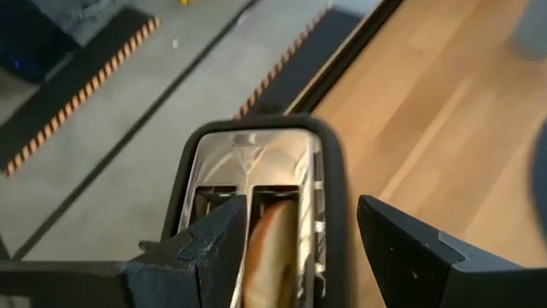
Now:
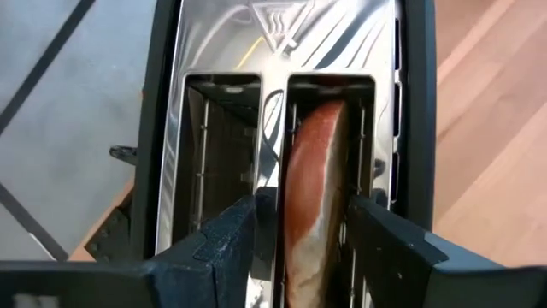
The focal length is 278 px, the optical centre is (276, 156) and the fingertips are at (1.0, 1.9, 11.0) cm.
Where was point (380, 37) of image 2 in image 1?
[304, 162]
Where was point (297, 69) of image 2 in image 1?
[258, 182]
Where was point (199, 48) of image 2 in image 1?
[205, 171]
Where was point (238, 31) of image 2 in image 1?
[226, 162]
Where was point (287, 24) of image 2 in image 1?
[253, 157]
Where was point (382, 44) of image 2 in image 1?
[305, 166]
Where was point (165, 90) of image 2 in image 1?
[183, 195]
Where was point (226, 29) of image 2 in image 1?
[221, 161]
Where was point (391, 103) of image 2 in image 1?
[312, 201]
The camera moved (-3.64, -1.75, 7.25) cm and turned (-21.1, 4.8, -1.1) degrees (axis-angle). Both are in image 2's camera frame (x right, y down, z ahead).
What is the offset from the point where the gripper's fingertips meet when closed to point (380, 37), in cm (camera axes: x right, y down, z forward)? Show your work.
In image 1: (304, 162)
Lens distortion: small
With the camera's turn undone = (304, 162) rotated by (21.1, -4.8, 1.1) degrees = (282, 56)
Disparity in x = 282 - 380 = -98 px
Pixels from centre = 282 - 276 = 6 px
Depth = (focal length * move right - pixels from centre * move ahead) / disparity = (278 * (-3.64) - 6 * 7.25) / (-98) = (-1011.92 - 43.5) / (-98) = -1055.42 / (-98) = 10.8 cm
Right of the camera = (x - centre x) * depth / focal length = (380 - 276) * 10.8 / 278 = 4.0 cm
Down from the camera = (y - centre y) * depth / focal length = (37 - 156) * 10.8 / 278 = -4.6 cm
Offset = (right, down, depth) - fingertips = (4.0, -4.6, 10.8) - (1.0, 1.9, 11.0) = (3.0, -6.5, -0.2) cm
Between the fingers? no
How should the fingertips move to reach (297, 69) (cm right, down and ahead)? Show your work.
In image 1: (258, 182)
Lens distortion: small
With the camera's turn undone = (258, 182) rotated by (21.1, -4.8, 1.1) degrees = (234, 77)
Disparity in x = 234 - 297 = -63 px
Pixels from centre = 234 - 276 = -42 px
Depth = (focal length * move right - pixels from centre * move ahead) / disparity = (278 * (-3.64) - (-42) * 7.25) / (-63) = (-1011.92 - (-304.5)) / (-63) = -707.42 / (-63) = 11.2 cm
Right of the camera = (x - centre x) * depth / focal length = (297 - 276) * 11.2 / 278 = 0.8 cm
Down from the camera = (y - centre y) * depth / focal length = (69 - 156) * 11.2 / 278 = -3.5 cm
Offset = (right, down, depth) - fingertips = (0.8, -3.5, 11.2) - (1.0, 1.9, 11.0) = (-0.2, -5.4, 0.2) cm
Between the fingers? no
